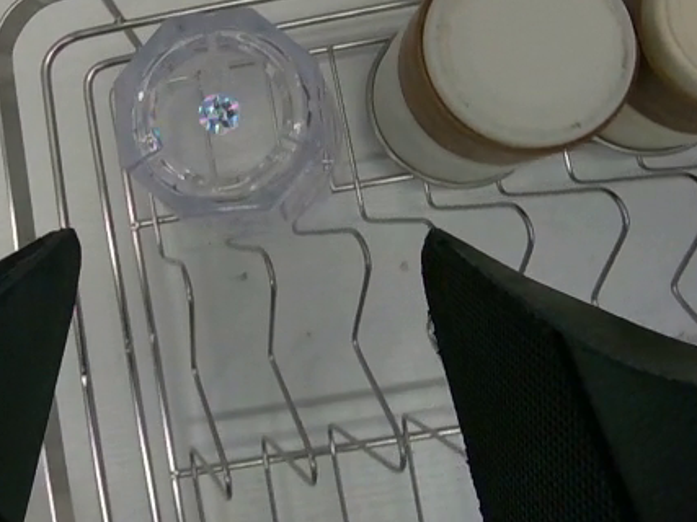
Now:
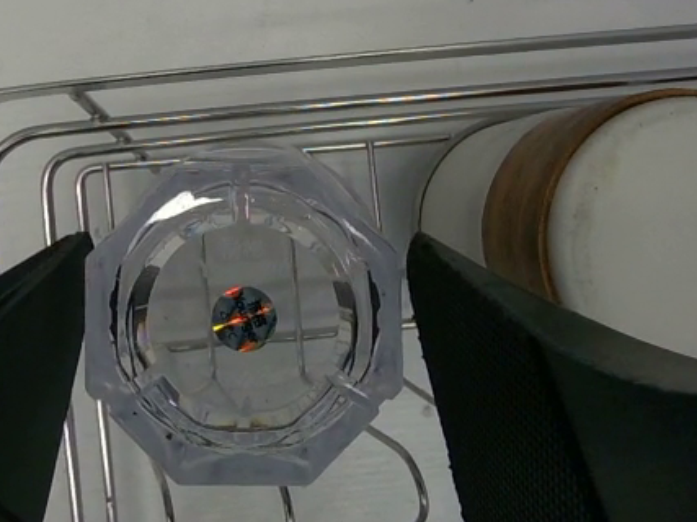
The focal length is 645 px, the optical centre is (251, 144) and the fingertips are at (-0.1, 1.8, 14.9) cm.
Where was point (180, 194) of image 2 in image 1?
[171, 33]
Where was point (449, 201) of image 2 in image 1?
[385, 76]
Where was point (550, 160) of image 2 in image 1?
[427, 0]
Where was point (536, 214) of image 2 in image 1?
[417, 39]
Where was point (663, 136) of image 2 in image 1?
out of view
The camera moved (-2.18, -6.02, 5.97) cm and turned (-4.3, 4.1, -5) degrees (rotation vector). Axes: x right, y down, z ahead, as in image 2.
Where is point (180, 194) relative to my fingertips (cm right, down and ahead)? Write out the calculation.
In image 1: (171, 33)
Lens distortion: small
Corrected for the turn = (171, 33) rotated by (4.3, -4.1, 5) degrees = (134, -28)
Parallax in y = -28 - 194 = -222 px
Pixels from centre = -28 - 144 = -172 px
Depth = (focal length * move down - pixels from centre * move ahead) / parallax = (645 * (-6.02) - (-172) * 5.97) / (-222) = (-3882.9 - (-1026.84)) / (-222) = -2856.06 / (-222) = 12.9 cm
Right of the camera = (x - centre x) * depth / focal length = (180 - 251) * 12.9 / 645 = -1.4 cm
Down from the camera = (y - centre y) * depth / focal length = (194 - 144) * 12.9 / 645 = 1.0 cm
From the fingertips = (right, down, depth) - fingertips = (-1.4, 1.0, 12.9) - (-0.1, 1.8, 14.9) = (-1.3, -0.8, -2.0) cm
Between the fingers? no
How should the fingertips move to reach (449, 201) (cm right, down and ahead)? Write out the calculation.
In image 1: (385, 76)
Lens distortion: small
Corrected for the turn = (385, 76) rotated by (4.3, -4.1, 5) degrees = (346, 38)
Parallax in y = 38 - 201 = -163 px
Pixels from centre = 38 - 144 = -106 px
Depth = (focal length * move down - pixels from centre * move ahead) / parallax = (645 * (-6.02) - (-106) * 5.97) / (-163) = (-3882.9 - (-632.82)) / (-163) = -3250.08 / (-163) = 19.9 cm
Right of the camera = (x - centre x) * depth / focal length = (449 - 251) * 19.9 / 645 = 6.1 cm
Down from the camera = (y - centre y) * depth / focal length = (201 - 144) * 19.9 / 645 = 1.8 cm
From the fingertips = (right, down, depth) - fingertips = (6.1, 1.8, 19.9) - (-0.1, 1.8, 14.9) = (6.2, 0.0, 5.0) cm
Between the fingers? no
